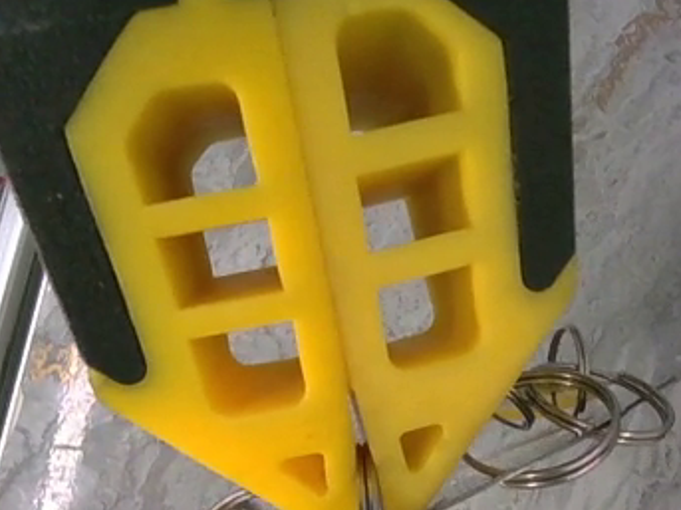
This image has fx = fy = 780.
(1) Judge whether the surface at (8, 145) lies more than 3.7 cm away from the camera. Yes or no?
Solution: yes
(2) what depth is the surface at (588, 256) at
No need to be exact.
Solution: 28 cm
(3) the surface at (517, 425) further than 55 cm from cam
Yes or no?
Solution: no
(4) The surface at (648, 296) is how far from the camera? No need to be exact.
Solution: 28 cm
